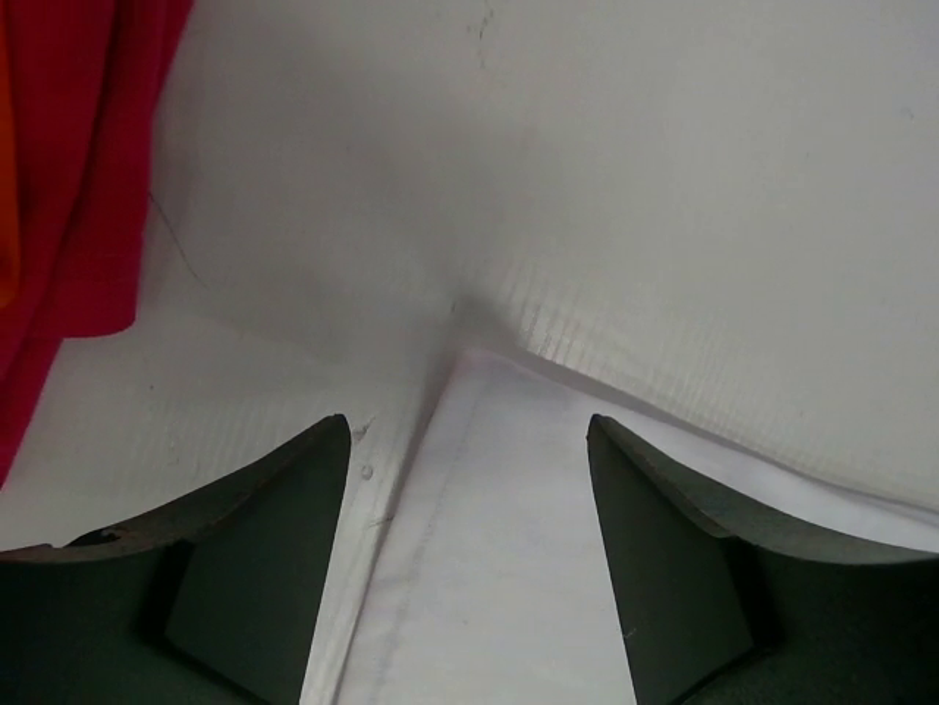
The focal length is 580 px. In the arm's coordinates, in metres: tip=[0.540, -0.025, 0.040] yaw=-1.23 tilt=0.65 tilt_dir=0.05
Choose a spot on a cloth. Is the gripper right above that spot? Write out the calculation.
Cloth: at (82, 110)
Where the gripper would land: (449, 397)
Gap right in the picture ≈ -0.079 m
Gap up in the picture ≈ 0.075 m
Picture right, in the arm's axes = (cos(yaw), sin(yaw)) = (cos(-1.23), sin(-1.23)) = (0.334, -0.942)
Picture up, in the arm's axes = (-sin(yaw), cos(yaw)) = (0.942, 0.334)
Move = gap right × picture right + gap up × picture up = -0.079 × (0.334, -0.942) + 0.075 × (0.942, 0.334) = (0.044, 0.099) m
Goal = tip + move = (0.540, -0.025) + (0.044, 0.099) = (0.584, 0.074) m
Distance to move = √(0.044² + 0.099²) = 0.108 m
Lined up (within 0.02 m)? 0.108 ≥ 0.02, so no
